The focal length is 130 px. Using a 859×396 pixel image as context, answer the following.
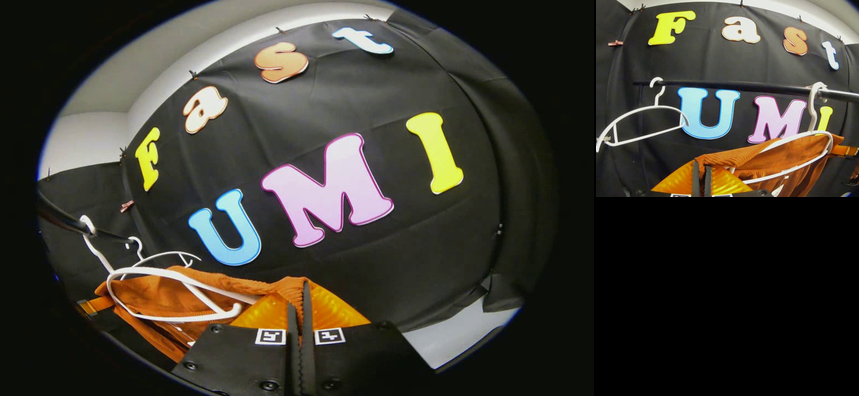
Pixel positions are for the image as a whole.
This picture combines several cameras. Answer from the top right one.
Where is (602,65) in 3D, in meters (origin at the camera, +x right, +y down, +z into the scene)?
(-0.763, -0.251, 0.488)

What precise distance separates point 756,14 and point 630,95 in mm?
1057

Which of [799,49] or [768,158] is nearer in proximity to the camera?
[768,158]

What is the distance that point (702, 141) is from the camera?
2.153 feet

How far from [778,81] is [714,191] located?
71.7cm

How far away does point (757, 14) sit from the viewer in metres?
0.70

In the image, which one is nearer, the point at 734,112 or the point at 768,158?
the point at 768,158

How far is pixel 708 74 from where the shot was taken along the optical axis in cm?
68.0

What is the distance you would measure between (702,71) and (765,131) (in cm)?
52.1

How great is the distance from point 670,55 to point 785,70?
26.90 inches

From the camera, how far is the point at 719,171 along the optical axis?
10.4 centimetres

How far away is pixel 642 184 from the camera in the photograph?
613 mm

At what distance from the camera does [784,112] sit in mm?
687

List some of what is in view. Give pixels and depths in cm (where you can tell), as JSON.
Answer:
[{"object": "orange ribbed garment", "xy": [778, 156], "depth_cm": 18.0}, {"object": "empty white hanger", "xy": [642, 118]}, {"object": "black rail", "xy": [750, 87], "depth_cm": 21.8}]

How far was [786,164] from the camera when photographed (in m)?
0.18

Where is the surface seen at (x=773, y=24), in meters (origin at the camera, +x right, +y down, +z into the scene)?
(0.342, -0.569, 0.698)

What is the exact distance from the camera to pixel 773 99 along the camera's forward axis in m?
0.68
